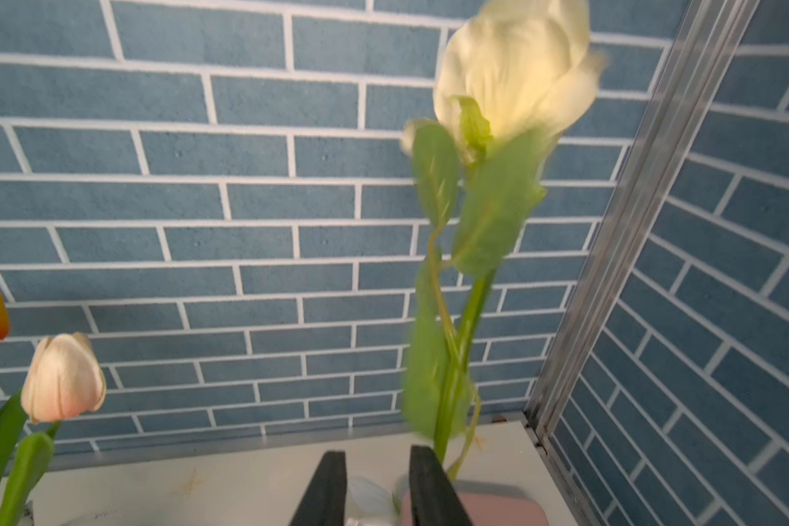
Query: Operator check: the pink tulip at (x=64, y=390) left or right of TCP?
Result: Left
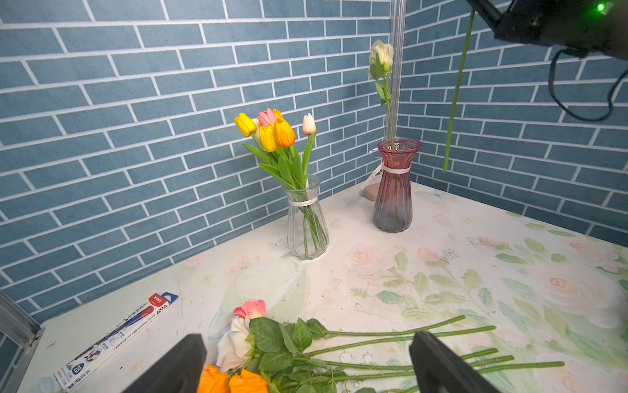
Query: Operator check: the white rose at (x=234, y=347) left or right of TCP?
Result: Left
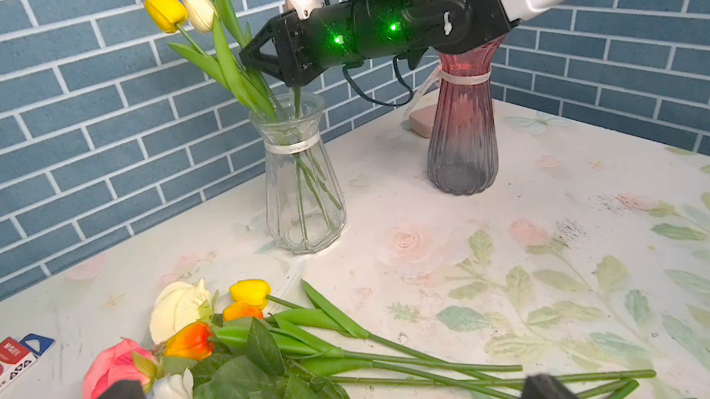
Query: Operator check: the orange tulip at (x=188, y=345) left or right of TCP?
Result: Left
